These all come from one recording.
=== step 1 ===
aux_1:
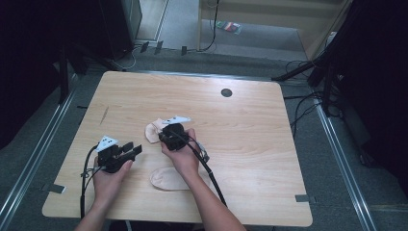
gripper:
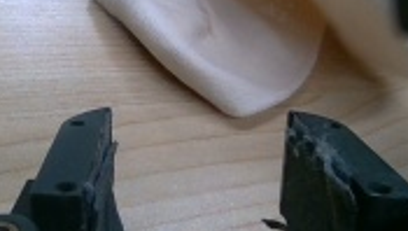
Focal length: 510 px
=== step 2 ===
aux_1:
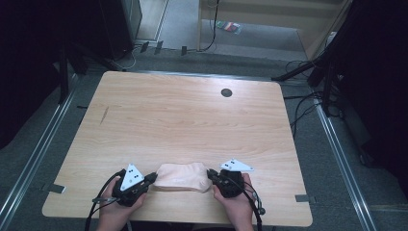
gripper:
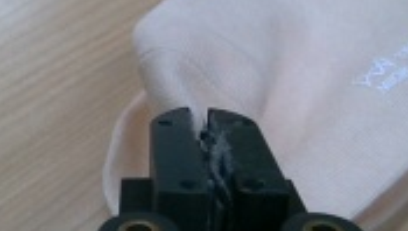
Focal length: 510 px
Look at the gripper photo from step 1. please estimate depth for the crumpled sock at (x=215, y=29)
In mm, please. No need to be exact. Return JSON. {"estimate_mm": 174}
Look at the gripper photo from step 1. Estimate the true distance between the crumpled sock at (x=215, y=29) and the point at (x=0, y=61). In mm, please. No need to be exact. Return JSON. {"estimate_mm": 71}
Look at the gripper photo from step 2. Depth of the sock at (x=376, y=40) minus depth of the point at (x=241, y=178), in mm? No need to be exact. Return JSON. {"estimate_mm": 74}
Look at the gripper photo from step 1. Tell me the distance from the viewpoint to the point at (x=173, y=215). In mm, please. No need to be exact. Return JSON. {"estimate_mm": 128}
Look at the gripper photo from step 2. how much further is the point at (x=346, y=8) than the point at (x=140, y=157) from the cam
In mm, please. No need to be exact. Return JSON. {"estimate_mm": 29}
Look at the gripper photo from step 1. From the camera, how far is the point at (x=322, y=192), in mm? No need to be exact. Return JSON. {"estimate_mm": 85}
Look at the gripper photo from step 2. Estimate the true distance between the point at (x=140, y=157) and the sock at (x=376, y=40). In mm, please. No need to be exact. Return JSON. {"estimate_mm": 78}
